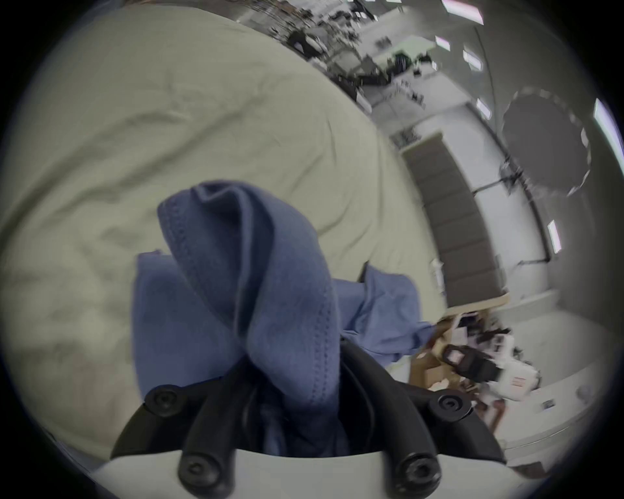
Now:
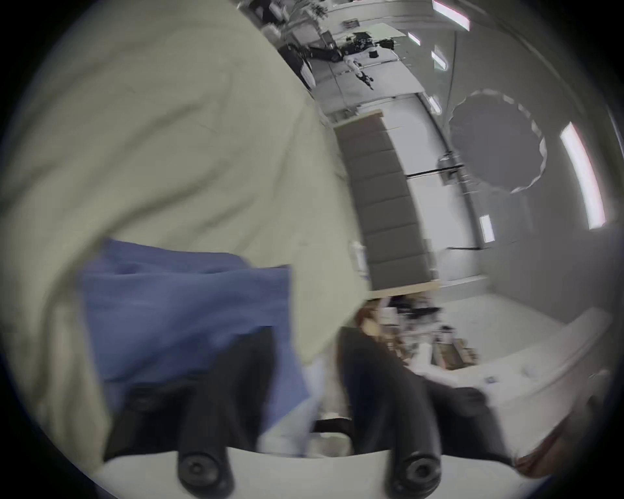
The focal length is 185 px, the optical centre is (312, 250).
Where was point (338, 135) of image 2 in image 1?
[406, 160]
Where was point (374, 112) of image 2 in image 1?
[435, 133]
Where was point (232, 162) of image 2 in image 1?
[350, 197]
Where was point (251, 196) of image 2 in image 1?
[365, 223]
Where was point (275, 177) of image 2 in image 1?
[375, 207]
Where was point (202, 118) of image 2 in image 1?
[323, 161]
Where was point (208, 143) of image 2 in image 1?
[333, 182]
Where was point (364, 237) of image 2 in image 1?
[440, 256]
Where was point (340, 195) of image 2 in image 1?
[417, 217]
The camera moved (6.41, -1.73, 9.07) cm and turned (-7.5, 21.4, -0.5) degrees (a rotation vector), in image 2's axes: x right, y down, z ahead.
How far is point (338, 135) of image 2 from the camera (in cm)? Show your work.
Match in image 1: (406, 160)
Lens distortion: too large to triangulate
Depth ≈ 109.9 cm
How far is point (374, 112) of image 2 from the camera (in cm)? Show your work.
Match in image 1: (435, 133)
Lens distortion: too large to triangulate
Depth ≈ 99.4 cm
